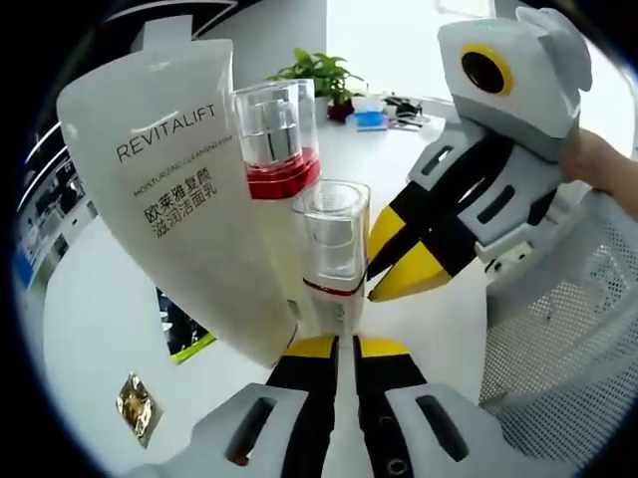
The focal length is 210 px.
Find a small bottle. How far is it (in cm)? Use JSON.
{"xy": [333, 209], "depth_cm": 7.8}
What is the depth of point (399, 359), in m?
0.075
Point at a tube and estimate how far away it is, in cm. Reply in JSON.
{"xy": [197, 256], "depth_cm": 5.3}
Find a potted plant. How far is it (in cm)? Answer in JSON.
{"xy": [320, 67], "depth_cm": 63.9}
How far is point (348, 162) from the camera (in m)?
0.427
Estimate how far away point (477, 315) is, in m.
0.162
